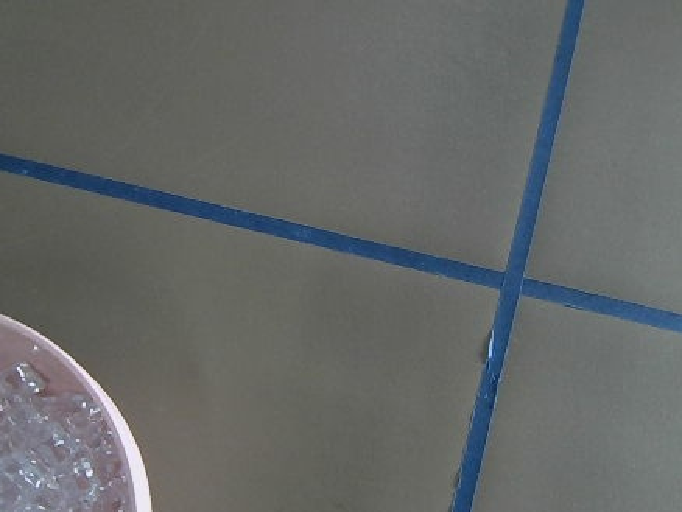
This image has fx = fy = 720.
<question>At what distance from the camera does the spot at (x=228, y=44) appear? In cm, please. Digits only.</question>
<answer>44.6</answer>
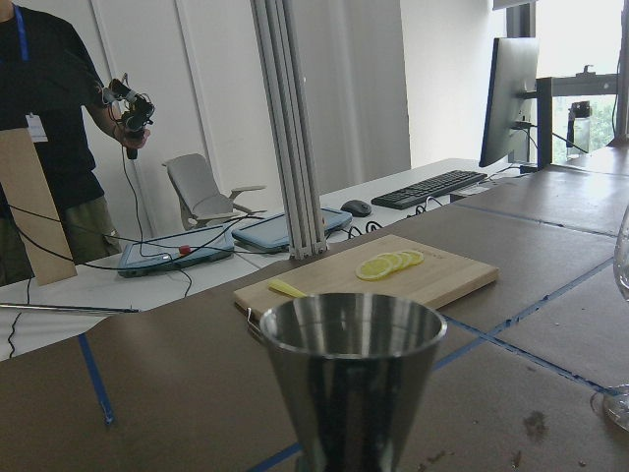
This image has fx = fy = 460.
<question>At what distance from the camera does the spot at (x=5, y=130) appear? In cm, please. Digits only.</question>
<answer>106.9</answer>
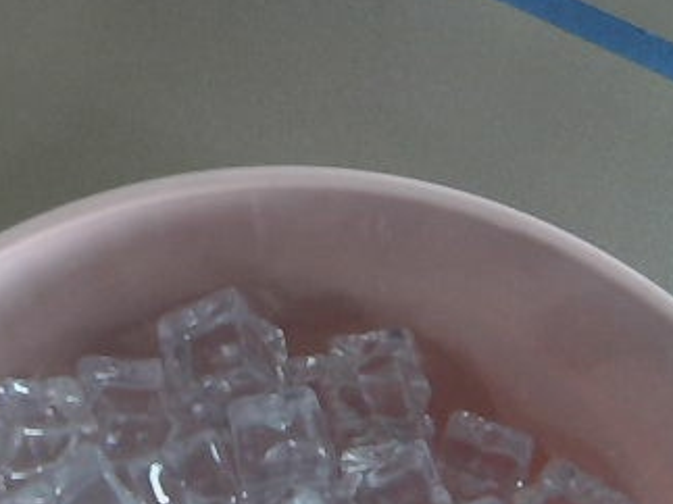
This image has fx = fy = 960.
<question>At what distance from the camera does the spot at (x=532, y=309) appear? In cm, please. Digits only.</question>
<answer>18.6</answer>
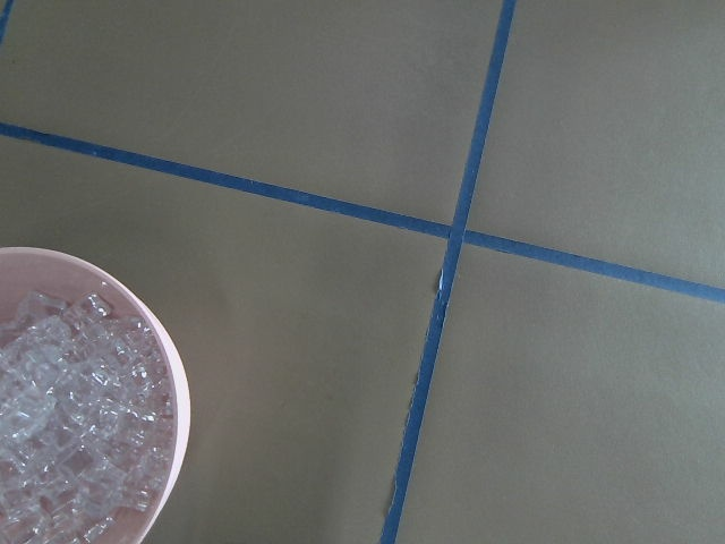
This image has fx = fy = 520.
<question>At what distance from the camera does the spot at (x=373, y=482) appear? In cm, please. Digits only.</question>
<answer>36.6</answer>
